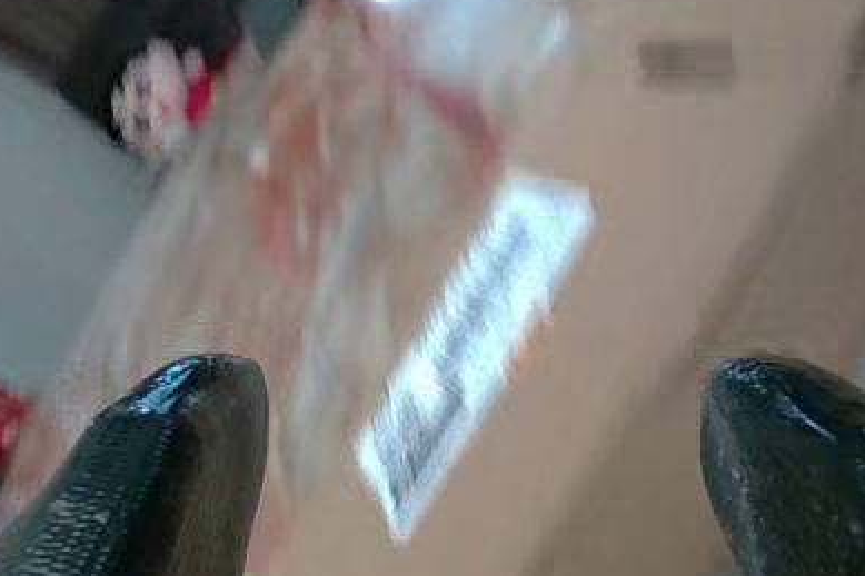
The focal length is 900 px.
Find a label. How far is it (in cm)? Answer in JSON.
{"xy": [443, 390], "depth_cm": 24.0}
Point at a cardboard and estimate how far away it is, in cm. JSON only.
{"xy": [770, 176], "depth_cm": 17.2}
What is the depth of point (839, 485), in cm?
7.1
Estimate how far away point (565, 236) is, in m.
0.22
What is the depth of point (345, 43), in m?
0.54
